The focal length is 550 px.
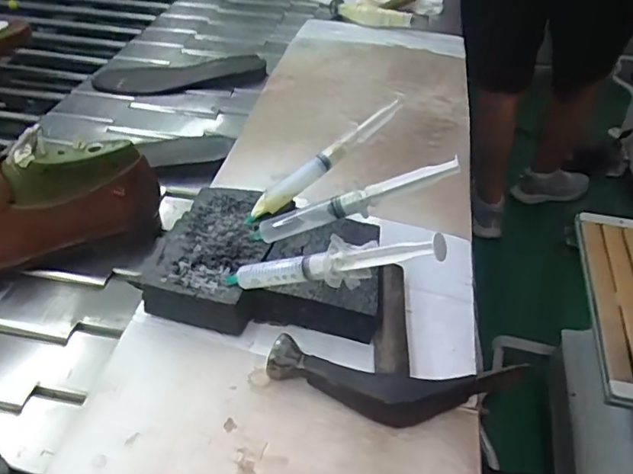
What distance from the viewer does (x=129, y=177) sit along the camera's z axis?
50.9cm

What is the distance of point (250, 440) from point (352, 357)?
95 mm

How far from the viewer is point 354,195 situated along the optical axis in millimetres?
385

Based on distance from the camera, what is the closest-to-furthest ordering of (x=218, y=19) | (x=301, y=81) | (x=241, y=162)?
(x=241, y=162) → (x=301, y=81) → (x=218, y=19)

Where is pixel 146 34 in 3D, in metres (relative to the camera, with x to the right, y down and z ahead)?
(-0.303, -0.360, 0.973)

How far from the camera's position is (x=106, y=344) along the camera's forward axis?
45.1cm

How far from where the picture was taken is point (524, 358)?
1.195 meters

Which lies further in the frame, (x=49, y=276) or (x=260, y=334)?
(x=49, y=276)

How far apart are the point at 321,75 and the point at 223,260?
38.0cm

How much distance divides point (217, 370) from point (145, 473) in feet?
0.258

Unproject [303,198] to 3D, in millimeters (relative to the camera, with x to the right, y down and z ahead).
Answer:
(-12, -36, 516)

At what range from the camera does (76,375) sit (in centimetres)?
42.6

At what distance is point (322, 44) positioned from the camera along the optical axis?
806 millimetres

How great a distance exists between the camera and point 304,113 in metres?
0.628

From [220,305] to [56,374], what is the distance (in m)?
0.157

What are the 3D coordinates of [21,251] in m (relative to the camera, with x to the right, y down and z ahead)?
(-0.263, 0.013, 0.488)

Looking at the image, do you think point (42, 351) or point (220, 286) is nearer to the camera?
point (220, 286)

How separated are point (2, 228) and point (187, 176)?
0.209 metres

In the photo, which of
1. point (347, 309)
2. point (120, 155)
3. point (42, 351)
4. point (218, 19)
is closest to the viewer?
point (347, 309)

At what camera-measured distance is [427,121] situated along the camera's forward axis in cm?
62.7

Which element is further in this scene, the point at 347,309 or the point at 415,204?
the point at 415,204

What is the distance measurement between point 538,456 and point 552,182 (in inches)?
38.27

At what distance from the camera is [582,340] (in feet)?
3.403
